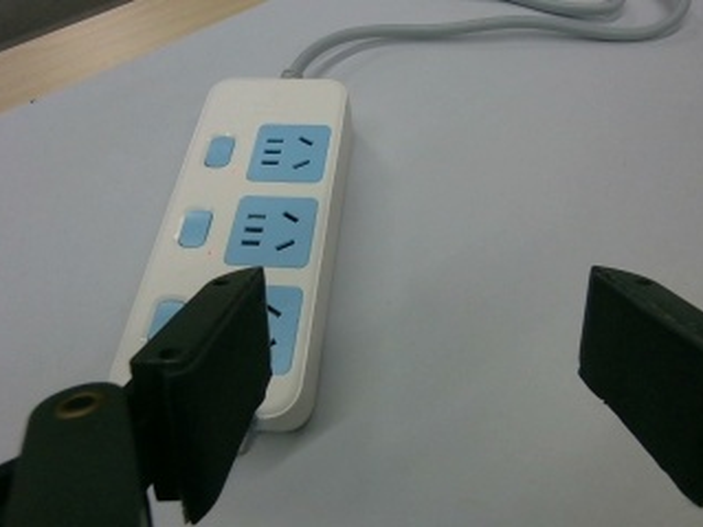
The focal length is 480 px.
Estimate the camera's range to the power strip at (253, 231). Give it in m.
0.201
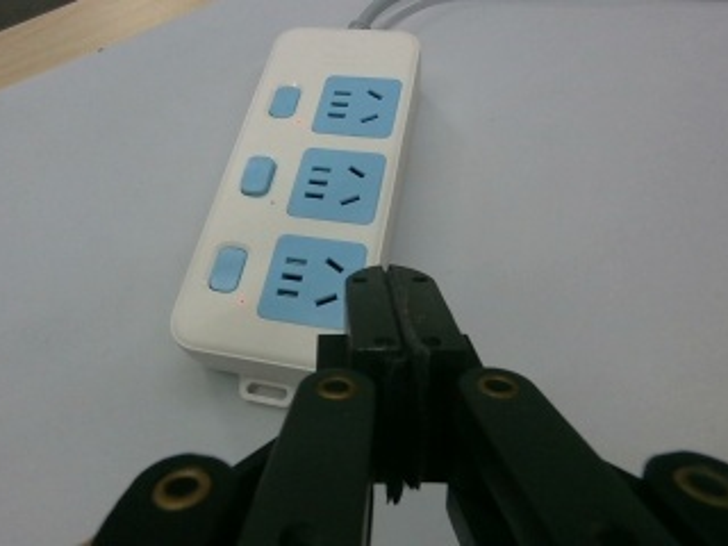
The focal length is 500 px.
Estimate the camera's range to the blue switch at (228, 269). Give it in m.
0.181
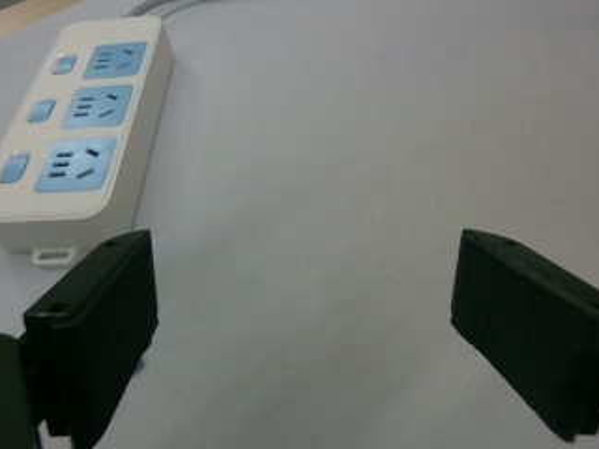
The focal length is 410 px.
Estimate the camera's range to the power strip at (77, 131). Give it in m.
0.202
